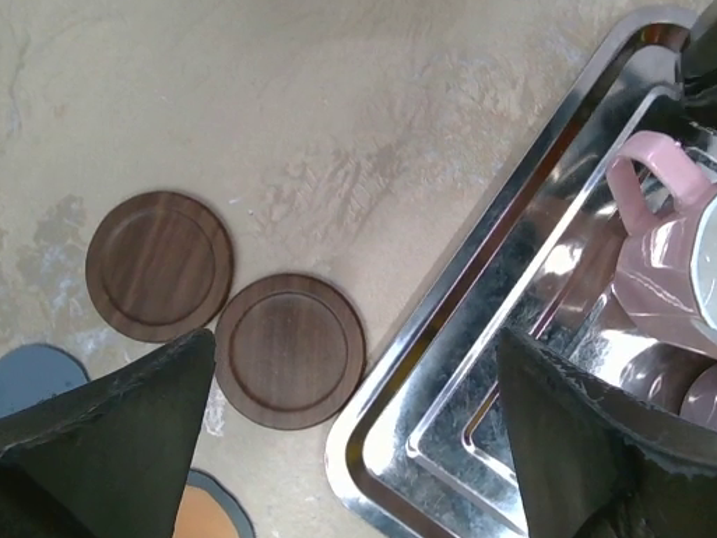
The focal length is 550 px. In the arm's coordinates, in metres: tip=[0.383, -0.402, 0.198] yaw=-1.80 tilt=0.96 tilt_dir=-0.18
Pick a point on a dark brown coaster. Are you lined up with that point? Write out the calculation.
Dark brown coaster: pixel (158, 262)
Spot straight below the gripper: (386, 328)
Gap right in the image ≈ -0.135 m
Gap up in the image ≈ 0.039 m
Image right, in the arm's axes = (cos(yaw), sin(yaw)) = (cos(-1.80), sin(-1.80)) = (-0.227, -0.974)
Image up, in the arm's axes = (-sin(yaw), cos(yaw)) = (0.974, -0.227)
Move = gap right × image right + gap up × image up = -0.135 × (-0.227, -0.974) + 0.039 × (0.974, -0.227) = (0.069, 0.123) m
Goal = tip + move = (0.383, -0.402) + (0.069, 0.123) = (0.452, -0.279) m
Length of the move = √(0.069² + 0.123²) = 0.141 m
Lined up (within 0.02 m)? 0.141 ≥ 0.02, so no
